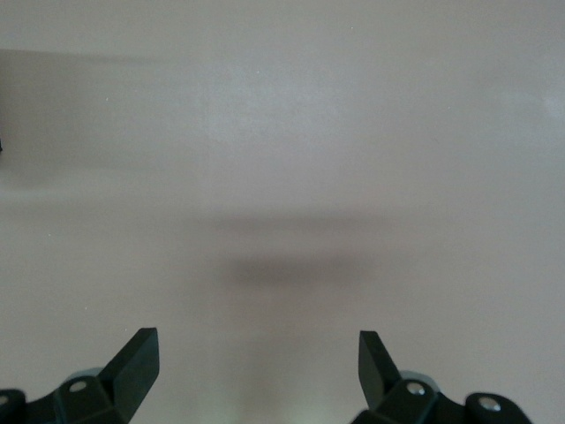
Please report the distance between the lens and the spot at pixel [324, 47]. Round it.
About 0.54 m from the camera.
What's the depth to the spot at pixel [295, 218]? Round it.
It's 0.58 m away.
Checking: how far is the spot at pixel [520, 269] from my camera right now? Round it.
Around 0.61 m.
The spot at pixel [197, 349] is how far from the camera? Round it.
It's roughly 0.61 m from the lens.
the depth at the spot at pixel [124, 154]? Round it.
The camera is 0.55 m from the spot at pixel [124, 154].
